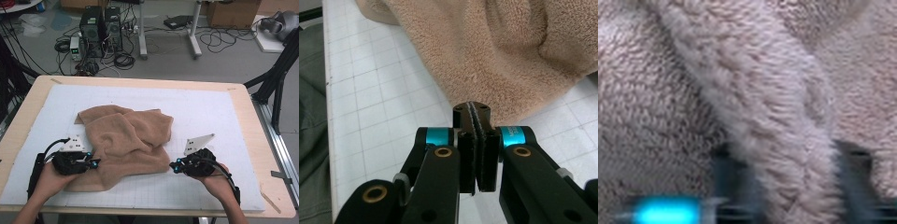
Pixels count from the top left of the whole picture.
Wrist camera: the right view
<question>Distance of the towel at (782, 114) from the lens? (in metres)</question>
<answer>0.099m</answer>
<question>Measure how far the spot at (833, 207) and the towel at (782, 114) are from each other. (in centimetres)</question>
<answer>2.1cm</answer>
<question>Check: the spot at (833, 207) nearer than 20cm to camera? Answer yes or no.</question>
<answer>yes</answer>
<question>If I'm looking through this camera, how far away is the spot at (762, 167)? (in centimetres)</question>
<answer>9.5cm</answer>
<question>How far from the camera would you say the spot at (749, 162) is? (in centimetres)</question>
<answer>9.7cm</answer>
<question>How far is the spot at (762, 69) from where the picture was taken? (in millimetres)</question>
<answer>102mm</answer>
